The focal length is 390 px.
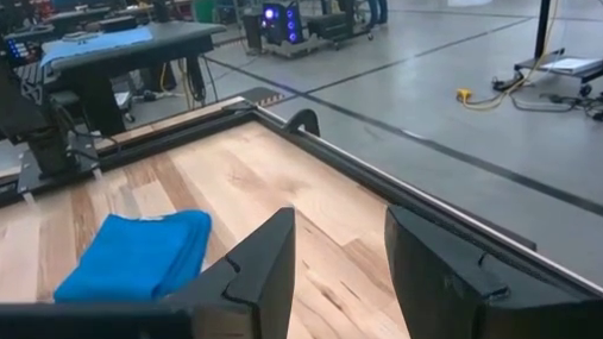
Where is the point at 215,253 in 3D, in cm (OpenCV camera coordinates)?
(-10.0, 9.9, 45.7)

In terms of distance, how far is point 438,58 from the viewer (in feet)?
13.398

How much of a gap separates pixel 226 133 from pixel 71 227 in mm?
319

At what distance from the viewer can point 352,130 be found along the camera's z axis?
2870mm

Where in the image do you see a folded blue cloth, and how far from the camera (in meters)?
(136, 253), 0.452 meters

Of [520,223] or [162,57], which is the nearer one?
[162,57]

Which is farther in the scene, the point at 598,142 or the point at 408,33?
the point at 408,33

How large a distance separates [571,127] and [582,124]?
98 millimetres

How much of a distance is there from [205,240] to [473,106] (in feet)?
9.556

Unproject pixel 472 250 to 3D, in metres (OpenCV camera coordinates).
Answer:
(0.034, 0.016, 0.076)

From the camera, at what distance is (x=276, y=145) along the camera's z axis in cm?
69.0

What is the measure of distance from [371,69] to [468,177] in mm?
2240

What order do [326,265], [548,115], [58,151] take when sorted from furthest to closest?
[548,115]
[58,151]
[326,265]

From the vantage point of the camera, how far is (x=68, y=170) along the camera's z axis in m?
0.660

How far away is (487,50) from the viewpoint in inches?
161.45

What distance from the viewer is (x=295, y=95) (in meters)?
3.699

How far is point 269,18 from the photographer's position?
193.42 inches

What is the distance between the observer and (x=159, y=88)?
3.662 m
